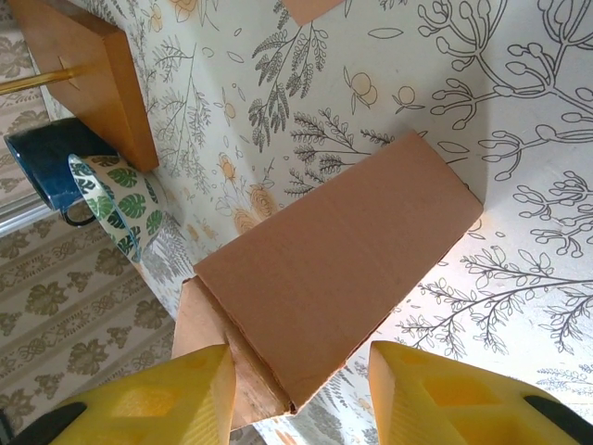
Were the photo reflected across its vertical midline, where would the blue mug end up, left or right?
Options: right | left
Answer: right
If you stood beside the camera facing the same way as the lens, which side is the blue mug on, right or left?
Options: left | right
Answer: left
